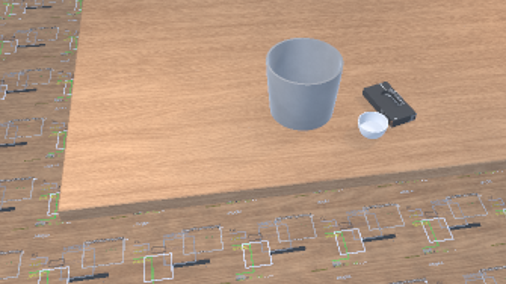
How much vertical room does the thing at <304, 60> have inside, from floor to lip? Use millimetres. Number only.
110
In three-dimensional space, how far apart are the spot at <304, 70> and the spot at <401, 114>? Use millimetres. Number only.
206
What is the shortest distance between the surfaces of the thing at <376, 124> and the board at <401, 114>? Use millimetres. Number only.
12
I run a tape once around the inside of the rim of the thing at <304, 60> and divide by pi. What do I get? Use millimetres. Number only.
132
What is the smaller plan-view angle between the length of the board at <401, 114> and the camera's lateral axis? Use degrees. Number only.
66
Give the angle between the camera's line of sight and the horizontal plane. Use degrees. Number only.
45
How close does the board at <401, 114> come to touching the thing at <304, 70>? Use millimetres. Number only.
69
